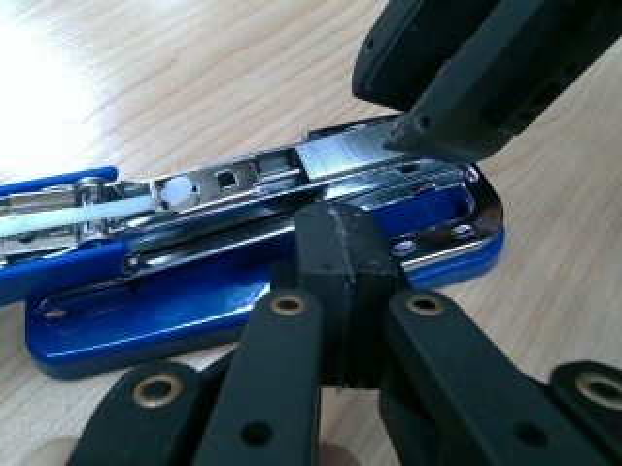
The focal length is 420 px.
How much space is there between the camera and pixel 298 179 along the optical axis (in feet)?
0.315

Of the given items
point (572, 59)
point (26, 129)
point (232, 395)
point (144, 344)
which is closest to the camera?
point (232, 395)

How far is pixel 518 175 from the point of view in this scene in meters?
0.153

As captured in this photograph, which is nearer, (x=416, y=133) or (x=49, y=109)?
(x=416, y=133)

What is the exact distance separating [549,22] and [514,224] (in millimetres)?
80

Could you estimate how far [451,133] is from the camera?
8.6 centimetres

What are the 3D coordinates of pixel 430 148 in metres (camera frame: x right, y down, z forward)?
(0.025, -0.018, 0.090)

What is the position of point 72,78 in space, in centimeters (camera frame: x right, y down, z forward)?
(-9.8, -6.3, 16.7)

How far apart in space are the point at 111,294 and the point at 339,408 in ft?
0.203

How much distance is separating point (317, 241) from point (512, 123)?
0.151 ft

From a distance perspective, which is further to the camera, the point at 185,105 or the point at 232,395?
the point at 185,105

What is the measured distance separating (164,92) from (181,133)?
0.025 meters

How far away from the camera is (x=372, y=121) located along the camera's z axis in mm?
115

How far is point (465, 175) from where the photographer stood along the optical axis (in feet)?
0.414

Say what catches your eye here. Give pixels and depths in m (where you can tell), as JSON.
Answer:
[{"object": "white plastic pusher", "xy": [22, 224], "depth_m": 0.089}, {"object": "blue stapler", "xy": [265, 282]}]

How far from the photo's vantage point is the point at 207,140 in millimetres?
152

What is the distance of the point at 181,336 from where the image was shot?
0.101m

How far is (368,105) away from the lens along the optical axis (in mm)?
169
